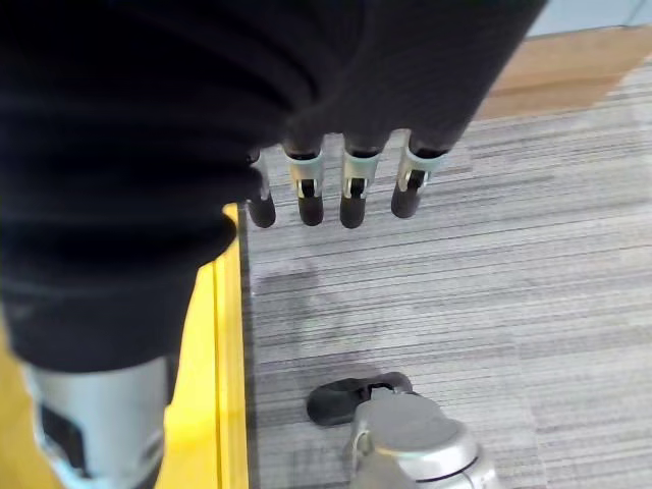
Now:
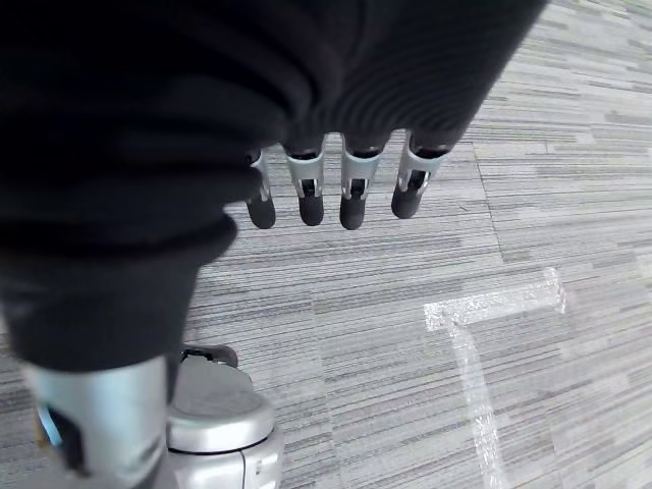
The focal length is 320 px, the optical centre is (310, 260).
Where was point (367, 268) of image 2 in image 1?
[581, 311]
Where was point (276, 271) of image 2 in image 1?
[474, 315]
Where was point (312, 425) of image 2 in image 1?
[524, 479]
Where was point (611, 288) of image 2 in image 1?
out of view
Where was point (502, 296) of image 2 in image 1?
out of view
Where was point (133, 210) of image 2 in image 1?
on the gripper
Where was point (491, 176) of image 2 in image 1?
out of view
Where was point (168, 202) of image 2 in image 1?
on the gripper
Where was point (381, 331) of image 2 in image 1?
[603, 385]
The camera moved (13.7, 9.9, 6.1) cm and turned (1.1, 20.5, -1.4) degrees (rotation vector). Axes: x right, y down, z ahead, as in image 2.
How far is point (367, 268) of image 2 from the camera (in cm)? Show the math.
Match in image 1: (581, 311)
Lens distortion: small
Corrected for the turn = (581, 311) rotated by (-1.1, -20.5, 1.4) degrees = (424, 311)
Parallax in x = 424 - 367 = 57 px
Pixels from centre = 424 - 310 = 114 px
Depth = (focal length × move right - pixels from centre × move ahead) / parallax = (320 × 13.7 - 114 × 6.1) / 57 = (4384 - 695.4) / 57 = 3688.6 / 57 = 64.7 cm
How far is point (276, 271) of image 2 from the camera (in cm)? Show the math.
Match in image 1: (474, 315)
Lens distortion: small
Corrected for the turn = (474, 315) rotated by (-1.1, -20.5, 1.4) degrees = (346, 318)
Parallax in x = 346 - 276 = 70 px
Pixels from centre = 346 - 310 = 36 px
Depth = (focal length × move right - pixels from centre × move ahead) / parallax = (320 × 13.7 - 36 × 6.1) / 70 = (4384 - 219.6) / 70 = 4164.4 / 70 = 59.5 cm
